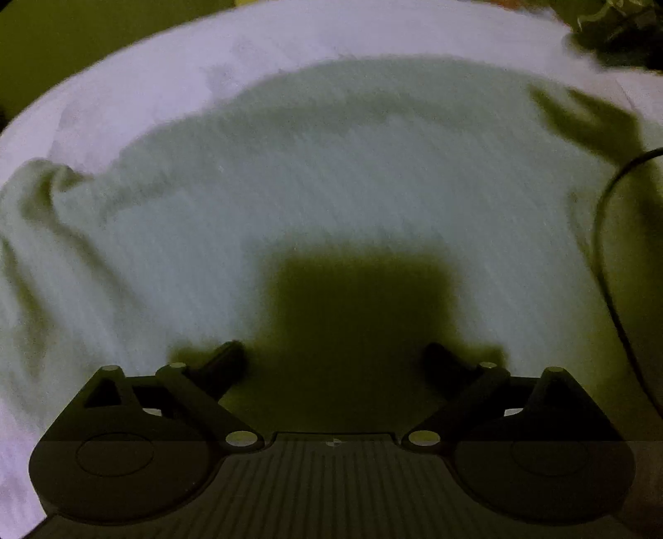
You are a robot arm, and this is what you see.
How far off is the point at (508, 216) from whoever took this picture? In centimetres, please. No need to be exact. 15 cm.
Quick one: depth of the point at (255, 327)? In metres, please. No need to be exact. 0.14 m.
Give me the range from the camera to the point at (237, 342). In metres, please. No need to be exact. 0.14 m.
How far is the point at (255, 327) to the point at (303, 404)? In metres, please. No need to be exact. 0.04 m.
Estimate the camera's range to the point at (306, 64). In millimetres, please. 187 mm.
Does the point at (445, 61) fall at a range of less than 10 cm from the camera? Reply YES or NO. NO.
